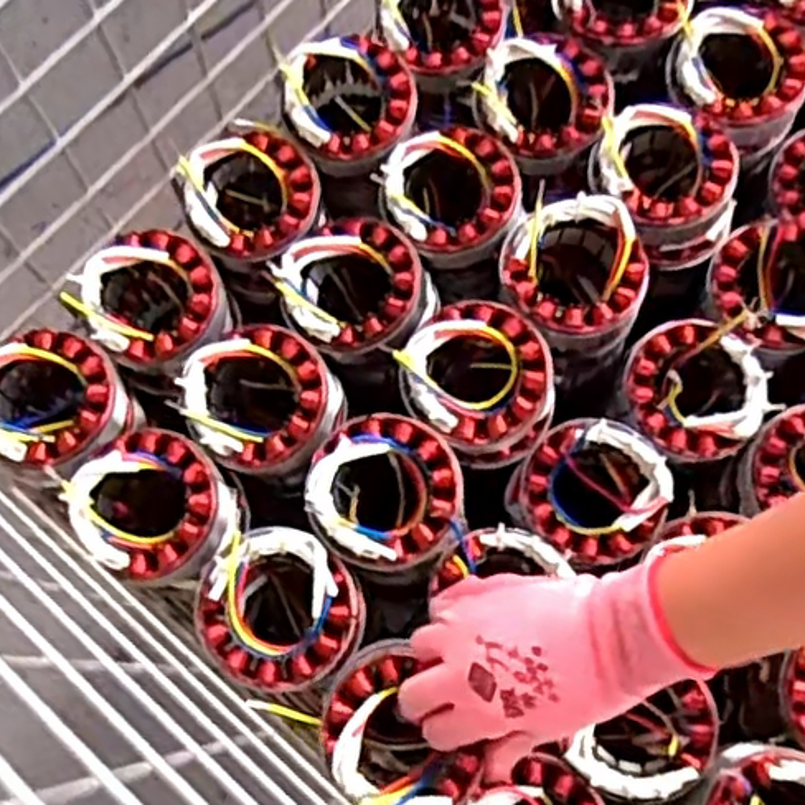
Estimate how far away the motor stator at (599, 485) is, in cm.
60.7
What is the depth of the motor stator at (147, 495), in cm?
56.4
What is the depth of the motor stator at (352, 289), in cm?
61.2
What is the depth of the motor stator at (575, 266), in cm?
60.1
